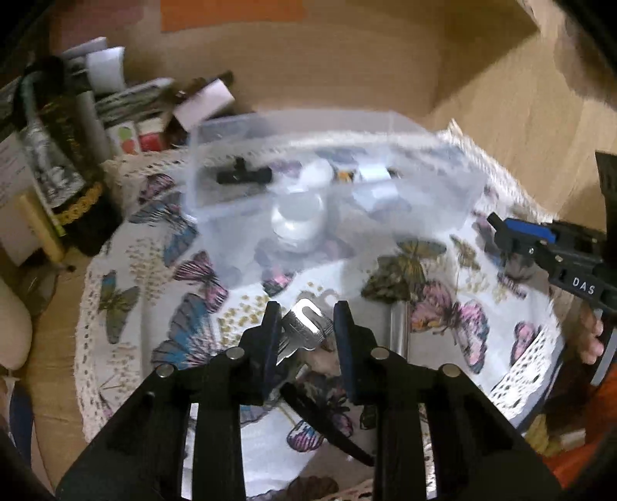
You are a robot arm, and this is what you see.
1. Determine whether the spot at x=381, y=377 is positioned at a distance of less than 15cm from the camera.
Yes.
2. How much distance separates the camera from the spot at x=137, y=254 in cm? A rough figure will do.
~17cm.
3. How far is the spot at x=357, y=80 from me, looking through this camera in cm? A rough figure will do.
~33cm.
